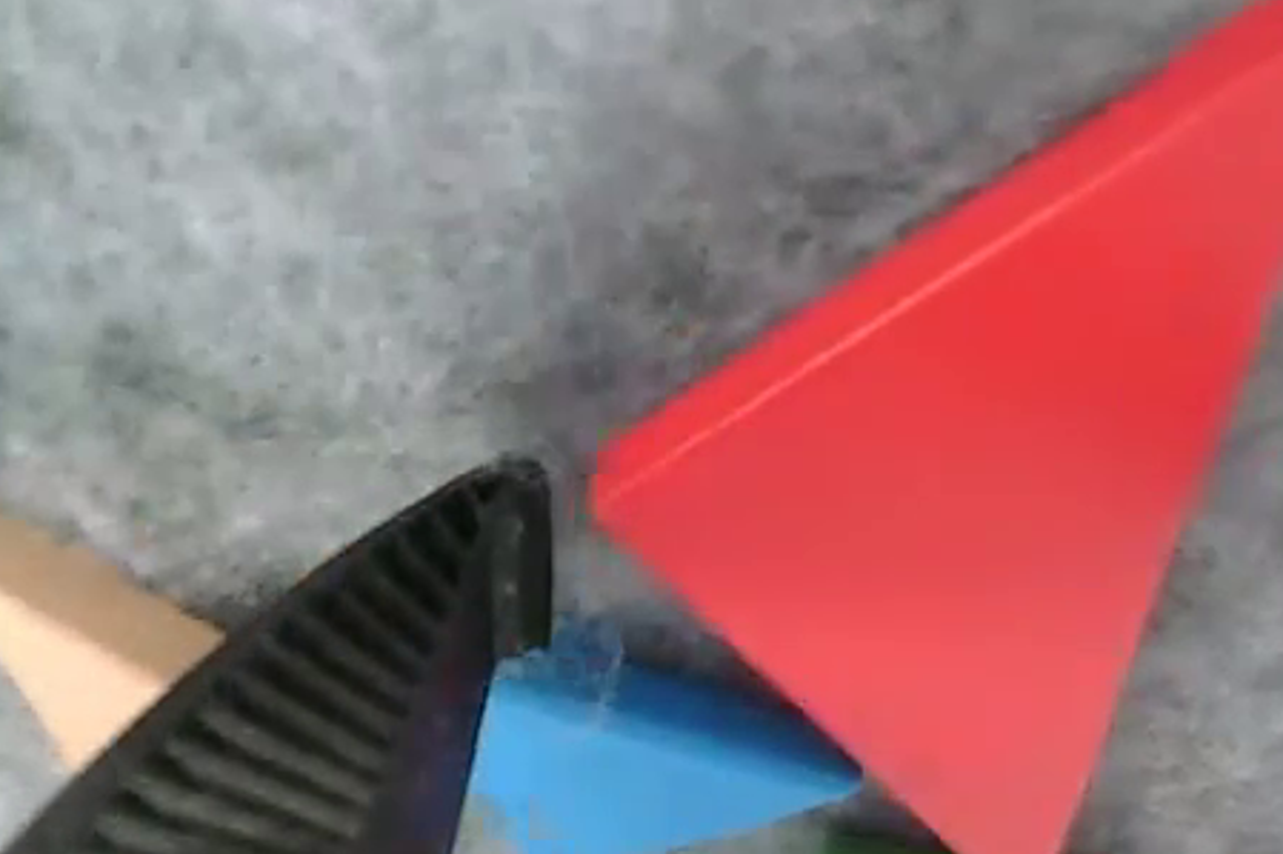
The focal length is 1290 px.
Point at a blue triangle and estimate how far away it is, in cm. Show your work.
Pixel: (615, 764)
Opposite edges: (627, 664), (686, 843)
Span in pixels = sqrt((686 - 627)^2 + (843 - 664)^2) = 188 px
Real span ≈ 1.9 cm
Depth = focal length * real span / span in pixels = 1290 * 1.9 / 188 = 13.0 cm
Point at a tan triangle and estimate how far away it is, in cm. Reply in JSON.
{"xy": [90, 646], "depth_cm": 11.9}
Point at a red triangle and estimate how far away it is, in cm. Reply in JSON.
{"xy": [921, 504], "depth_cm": 11.0}
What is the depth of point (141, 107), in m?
0.105
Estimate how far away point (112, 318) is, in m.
0.114
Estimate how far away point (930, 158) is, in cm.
10.3
